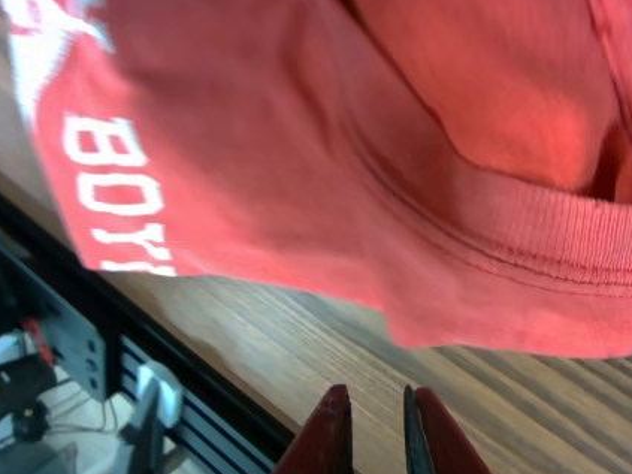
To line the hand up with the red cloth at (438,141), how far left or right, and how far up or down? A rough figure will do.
1 centimeter right; 4 centimeters up
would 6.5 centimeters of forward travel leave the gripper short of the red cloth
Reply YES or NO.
NO
